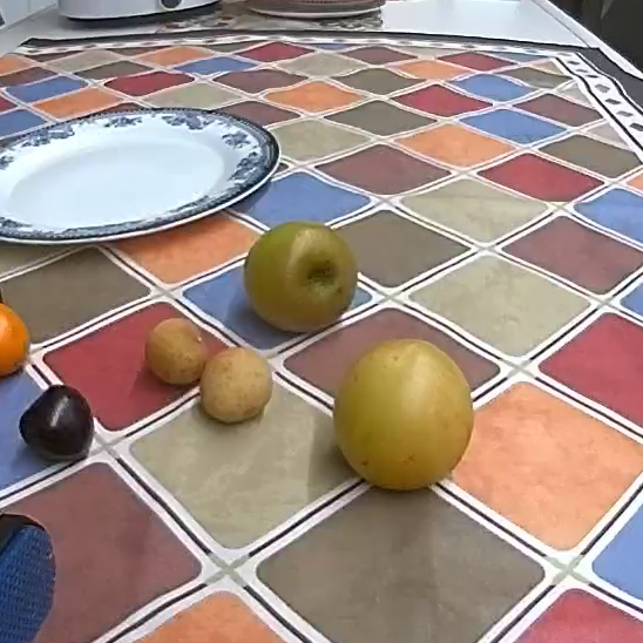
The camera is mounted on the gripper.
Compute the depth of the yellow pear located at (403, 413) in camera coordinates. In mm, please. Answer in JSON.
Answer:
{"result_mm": 225}
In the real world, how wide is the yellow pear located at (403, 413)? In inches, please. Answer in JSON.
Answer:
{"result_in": 1.8}
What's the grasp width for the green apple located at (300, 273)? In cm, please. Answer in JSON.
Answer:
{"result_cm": 4.9}
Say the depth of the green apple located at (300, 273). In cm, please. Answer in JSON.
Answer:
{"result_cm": 29.6}
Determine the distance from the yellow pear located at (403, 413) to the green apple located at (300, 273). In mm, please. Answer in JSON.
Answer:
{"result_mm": 92}
